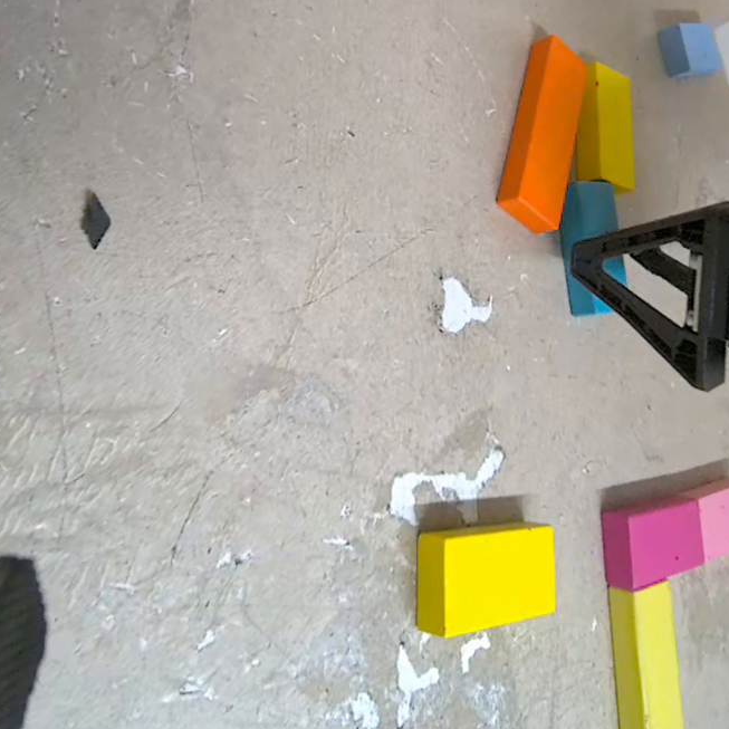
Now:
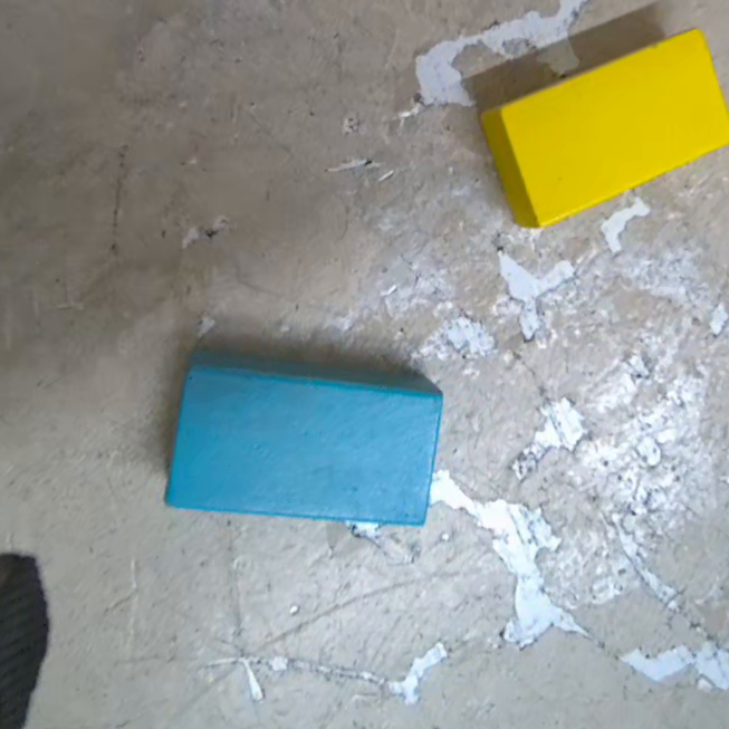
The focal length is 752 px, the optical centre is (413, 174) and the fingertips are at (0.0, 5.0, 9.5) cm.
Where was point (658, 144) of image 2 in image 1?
[515, 598]
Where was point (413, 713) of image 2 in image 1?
out of view
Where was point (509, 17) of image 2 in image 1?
[450, 471]
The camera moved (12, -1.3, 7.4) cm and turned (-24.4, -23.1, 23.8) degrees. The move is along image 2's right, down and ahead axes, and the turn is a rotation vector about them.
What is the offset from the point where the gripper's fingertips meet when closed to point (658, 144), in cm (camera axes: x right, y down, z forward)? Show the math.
In image 1: (515, 598)
Lens distortion: small
Without the rotation = (515, 598) rotated by (24.4, 23.1, -23.8) degrees = (936, 140)
Disparity in x = 936 - 658 = 278 px
Pixels from centre = 936 - 413 = 523 px
Depth = (focal length * move right - pixels from centre * move ahead) / disparity = (752 * 12 - 523 * 7.4) / 278 = (9024 - 3870.2) / 278 = 5153.8 / 278 = 18.5 cm
Right of the camera = (x - centre x) * depth / focal length = (658 - 413) * 18.5 / 752 = 6.0 cm
Down from the camera = (y - centre y) * depth / focal length = (144 - 174) * 18.5 / 752 = -0.7 cm
Offset = (right, down, depth) - fingertips = (6.0, -0.7, 18.5) - (0.0, 5.0, 9.5) = (6.0, -5.7, 9.0) cm
Between the fingers? no
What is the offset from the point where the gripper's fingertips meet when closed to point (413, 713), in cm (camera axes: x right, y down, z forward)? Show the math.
In image 1: out of view, so can't triangulate
Depth: about 18.8 cm
Right of the camera: about 0.0 cm
Down from the camera: about 12.7 cm
Offset = (right, down, depth) - fingertips = (0.0, 12.7, 18.8) - (0.0, 5.0, 9.5) = (0.0, 7.7, 9.3) cm
Between the fingers? no
